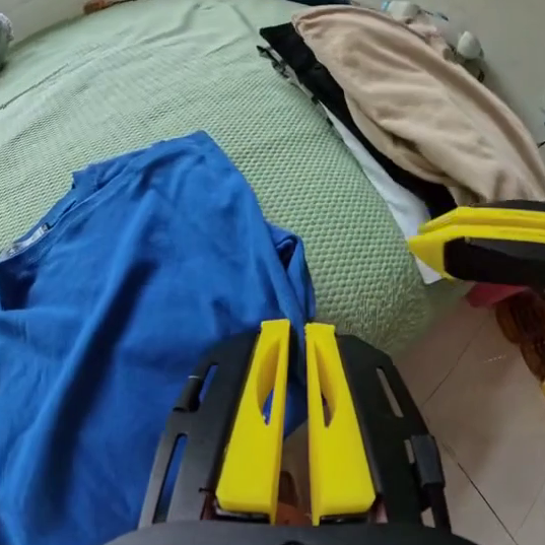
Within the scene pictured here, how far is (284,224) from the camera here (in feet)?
1.017

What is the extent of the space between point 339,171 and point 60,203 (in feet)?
1.168

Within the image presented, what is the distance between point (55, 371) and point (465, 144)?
460mm

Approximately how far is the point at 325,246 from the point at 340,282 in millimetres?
43

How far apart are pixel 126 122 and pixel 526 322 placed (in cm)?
138.5

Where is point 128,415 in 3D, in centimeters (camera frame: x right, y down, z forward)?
(-12.8, 11.5, 20.7)

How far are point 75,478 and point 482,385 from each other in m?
1.208

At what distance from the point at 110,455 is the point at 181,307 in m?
0.147

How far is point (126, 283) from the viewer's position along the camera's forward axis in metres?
0.247

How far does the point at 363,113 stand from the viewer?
0.309m

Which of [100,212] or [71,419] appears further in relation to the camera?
[100,212]

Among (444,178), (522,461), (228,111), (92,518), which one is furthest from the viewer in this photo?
(522,461)

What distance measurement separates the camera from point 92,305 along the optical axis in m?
0.251

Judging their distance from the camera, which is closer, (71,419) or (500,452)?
(71,419)

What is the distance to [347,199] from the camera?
34.0 centimetres

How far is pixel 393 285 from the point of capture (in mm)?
310

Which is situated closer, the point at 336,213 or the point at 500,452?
the point at 336,213

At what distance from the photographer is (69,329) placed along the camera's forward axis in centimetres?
24.0

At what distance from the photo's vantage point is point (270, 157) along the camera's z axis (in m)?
0.360

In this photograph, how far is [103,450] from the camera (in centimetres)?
19.1

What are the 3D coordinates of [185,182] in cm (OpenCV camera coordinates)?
(-9.9, -10.5, 31.6)

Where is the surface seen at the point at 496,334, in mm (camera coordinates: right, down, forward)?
(939, 213, 943)

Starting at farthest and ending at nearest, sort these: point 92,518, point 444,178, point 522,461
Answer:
point 522,461
point 444,178
point 92,518
